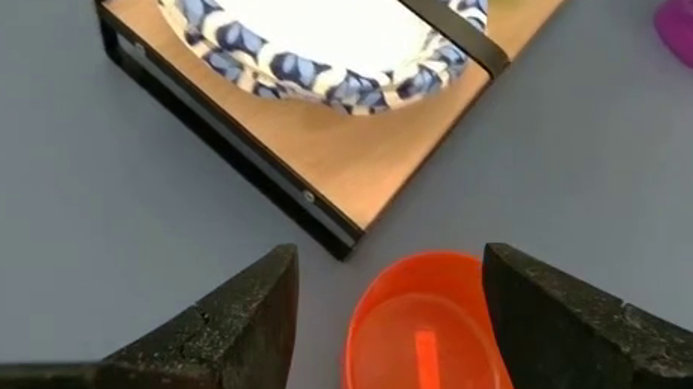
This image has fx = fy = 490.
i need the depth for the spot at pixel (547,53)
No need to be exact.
45 centimeters
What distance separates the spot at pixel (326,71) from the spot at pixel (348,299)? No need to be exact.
14 centimeters
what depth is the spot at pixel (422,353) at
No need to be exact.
29 centimeters
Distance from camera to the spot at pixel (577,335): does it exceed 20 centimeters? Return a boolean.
False
